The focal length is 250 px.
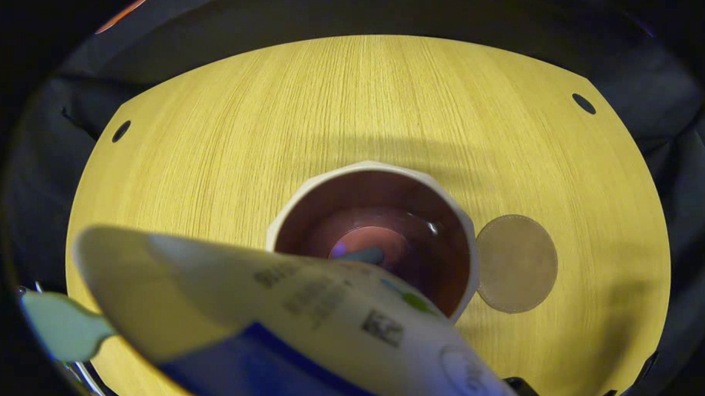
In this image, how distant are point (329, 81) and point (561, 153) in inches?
8.91

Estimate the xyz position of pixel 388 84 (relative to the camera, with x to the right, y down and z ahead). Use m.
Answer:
(0.027, -0.112, 0.187)

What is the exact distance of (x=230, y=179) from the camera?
16.1 cm

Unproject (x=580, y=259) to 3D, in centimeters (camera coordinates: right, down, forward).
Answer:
(19.4, 5.2, 13.2)

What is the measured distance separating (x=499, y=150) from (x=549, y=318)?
0.518 ft

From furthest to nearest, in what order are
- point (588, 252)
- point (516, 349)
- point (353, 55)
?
1. point (353, 55)
2. point (588, 252)
3. point (516, 349)

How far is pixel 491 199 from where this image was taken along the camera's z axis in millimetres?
151

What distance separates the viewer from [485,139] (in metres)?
0.167

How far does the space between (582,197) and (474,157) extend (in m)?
0.125

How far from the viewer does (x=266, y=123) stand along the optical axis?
176 mm

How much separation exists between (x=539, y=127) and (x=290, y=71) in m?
0.242

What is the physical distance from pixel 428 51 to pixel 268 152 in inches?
7.91

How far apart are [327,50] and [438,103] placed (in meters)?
0.133

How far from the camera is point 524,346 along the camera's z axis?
0.111 m

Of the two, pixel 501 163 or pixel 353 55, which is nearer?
pixel 501 163

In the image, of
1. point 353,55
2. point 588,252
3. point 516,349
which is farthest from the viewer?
point 353,55

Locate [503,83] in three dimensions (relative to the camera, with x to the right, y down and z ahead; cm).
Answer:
(15.1, -14.5, 19.4)

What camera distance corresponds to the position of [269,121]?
0.177 metres

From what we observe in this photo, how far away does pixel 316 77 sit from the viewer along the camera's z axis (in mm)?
192

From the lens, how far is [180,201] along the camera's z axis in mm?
158

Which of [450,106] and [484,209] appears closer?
[484,209]

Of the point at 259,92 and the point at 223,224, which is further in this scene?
the point at 259,92

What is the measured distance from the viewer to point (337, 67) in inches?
7.72
